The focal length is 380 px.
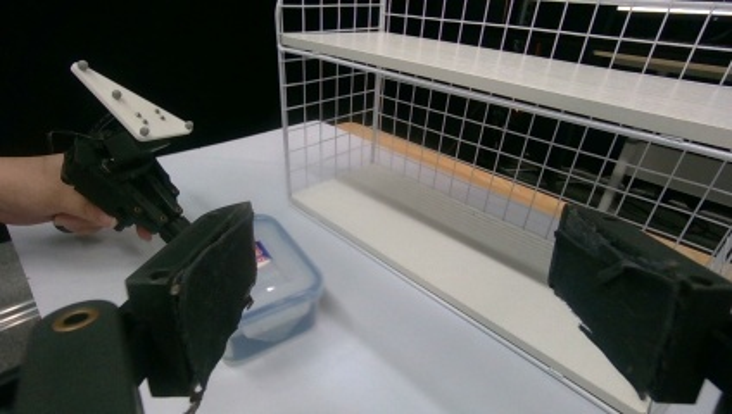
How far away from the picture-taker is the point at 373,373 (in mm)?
278

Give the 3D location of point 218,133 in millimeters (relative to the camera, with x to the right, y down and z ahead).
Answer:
(-352, -175, 897)

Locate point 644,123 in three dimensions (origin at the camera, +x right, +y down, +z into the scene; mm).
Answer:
(154, -46, 206)

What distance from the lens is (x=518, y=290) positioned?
1.122ft

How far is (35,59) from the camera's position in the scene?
68.3cm

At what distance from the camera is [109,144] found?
30.5 cm

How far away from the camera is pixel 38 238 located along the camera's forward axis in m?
0.390

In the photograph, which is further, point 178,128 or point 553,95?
point 178,128

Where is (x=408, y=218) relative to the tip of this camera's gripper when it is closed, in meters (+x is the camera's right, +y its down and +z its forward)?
(0.041, 0.007, 0.327)

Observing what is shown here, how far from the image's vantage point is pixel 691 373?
6.3 centimetres

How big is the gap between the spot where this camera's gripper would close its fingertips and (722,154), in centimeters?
19.4

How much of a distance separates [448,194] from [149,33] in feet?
2.275

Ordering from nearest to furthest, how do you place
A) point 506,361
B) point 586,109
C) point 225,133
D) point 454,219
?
point 586,109, point 506,361, point 454,219, point 225,133

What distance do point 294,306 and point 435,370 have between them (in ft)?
0.386

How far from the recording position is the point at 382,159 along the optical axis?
0.578 metres

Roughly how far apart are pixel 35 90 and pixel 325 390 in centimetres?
81.1

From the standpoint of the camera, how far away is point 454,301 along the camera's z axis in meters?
0.332

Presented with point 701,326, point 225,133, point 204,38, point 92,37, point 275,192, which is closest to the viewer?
point 701,326

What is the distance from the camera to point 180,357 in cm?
6.3

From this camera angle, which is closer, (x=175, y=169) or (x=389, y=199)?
(x=389, y=199)

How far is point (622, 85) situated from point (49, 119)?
3.037ft

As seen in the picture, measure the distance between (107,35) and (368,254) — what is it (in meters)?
0.714

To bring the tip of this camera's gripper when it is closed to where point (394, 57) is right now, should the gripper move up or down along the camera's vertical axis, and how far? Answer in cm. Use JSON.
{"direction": "up", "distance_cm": 12.7}

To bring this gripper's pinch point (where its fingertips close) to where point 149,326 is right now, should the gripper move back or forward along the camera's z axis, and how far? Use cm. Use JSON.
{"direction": "back", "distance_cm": 5.1}

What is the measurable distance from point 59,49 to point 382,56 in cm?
72.0

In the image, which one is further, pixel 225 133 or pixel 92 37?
pixel 225 133

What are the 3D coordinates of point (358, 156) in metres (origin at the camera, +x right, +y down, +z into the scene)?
(-0.012, -0.084, 0.625)
